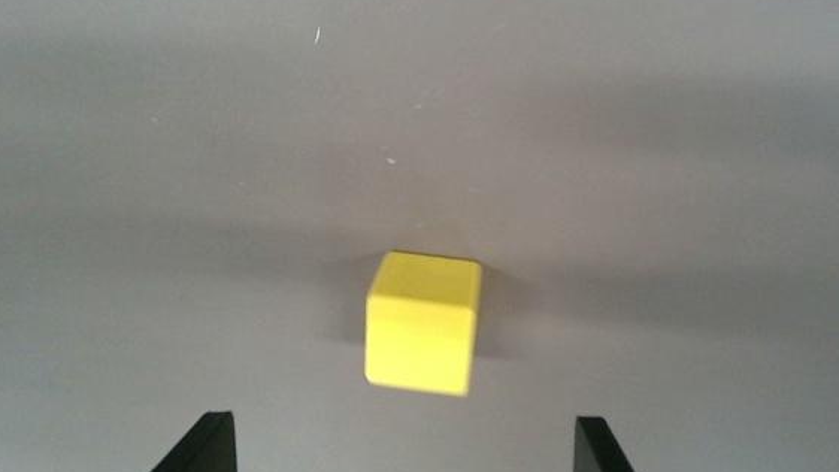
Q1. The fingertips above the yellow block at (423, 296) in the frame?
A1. No.

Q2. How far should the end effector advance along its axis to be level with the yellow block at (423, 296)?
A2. I'd say 3.9 inches.

